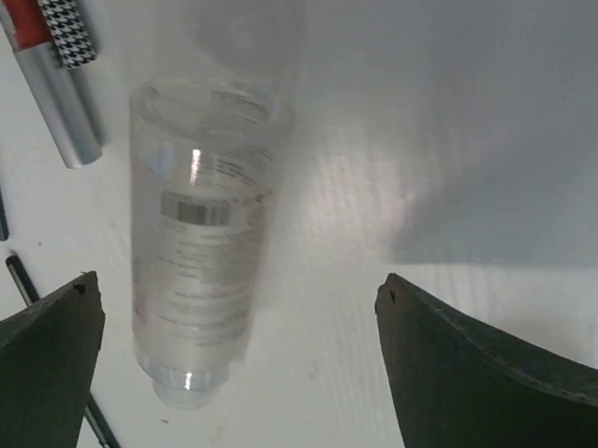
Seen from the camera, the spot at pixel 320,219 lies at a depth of sixteen centimetres.
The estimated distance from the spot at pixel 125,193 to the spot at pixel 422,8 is eleven centimetres.
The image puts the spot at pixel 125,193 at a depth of eighteen centimetres.
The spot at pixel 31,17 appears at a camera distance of fourteen centimetres.
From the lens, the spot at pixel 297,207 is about sixteen centimetres away.
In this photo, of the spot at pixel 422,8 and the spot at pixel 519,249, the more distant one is the spot at pixel 519,249.
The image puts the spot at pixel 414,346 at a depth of twelve centimetres.
